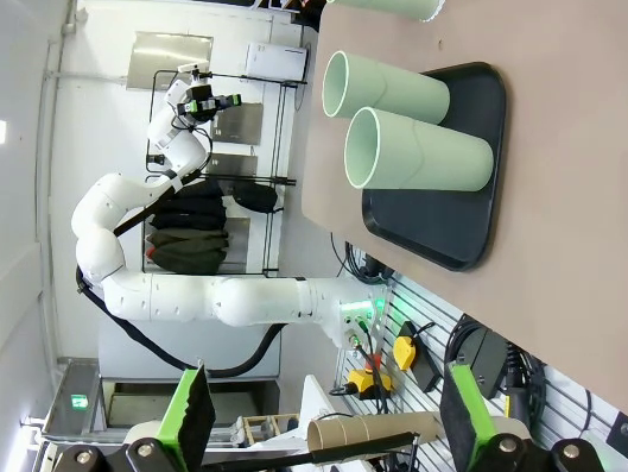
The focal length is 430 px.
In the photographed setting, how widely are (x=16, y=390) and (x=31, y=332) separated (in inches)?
26.67

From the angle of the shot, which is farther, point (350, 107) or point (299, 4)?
point (299, 4)

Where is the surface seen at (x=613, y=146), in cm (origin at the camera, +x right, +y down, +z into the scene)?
(26.7, -8.3, 31.6)

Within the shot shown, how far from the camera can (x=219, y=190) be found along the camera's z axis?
4.02m

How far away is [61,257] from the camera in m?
4.12

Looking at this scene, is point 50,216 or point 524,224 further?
point 50,216

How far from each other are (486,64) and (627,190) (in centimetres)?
23.9

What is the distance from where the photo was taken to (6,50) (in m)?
2.62

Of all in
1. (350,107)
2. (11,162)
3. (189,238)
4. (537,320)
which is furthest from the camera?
(189,238)

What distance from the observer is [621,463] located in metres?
0.37

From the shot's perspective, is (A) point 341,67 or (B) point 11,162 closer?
(A) point 341,67

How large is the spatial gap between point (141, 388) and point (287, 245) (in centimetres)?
245.9

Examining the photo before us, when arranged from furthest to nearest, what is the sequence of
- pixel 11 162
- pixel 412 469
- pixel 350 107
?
pixel 11 162 > pixel 412 469 > pixel 350 107

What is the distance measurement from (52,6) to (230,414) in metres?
4.81

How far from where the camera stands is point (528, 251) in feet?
1.37

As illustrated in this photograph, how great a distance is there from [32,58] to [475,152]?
4182 mm

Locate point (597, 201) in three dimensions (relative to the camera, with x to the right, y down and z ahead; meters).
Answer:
(0.258, -0.034, 0.334)

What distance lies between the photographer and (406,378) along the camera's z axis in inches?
34.94

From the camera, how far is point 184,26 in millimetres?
3959

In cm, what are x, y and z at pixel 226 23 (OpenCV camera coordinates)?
(-90.4, -220.6, 404.3)

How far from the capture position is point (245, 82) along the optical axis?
419.3 centimetres

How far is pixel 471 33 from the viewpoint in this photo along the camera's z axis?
1.651 ft

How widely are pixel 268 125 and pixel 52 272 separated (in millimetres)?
2853
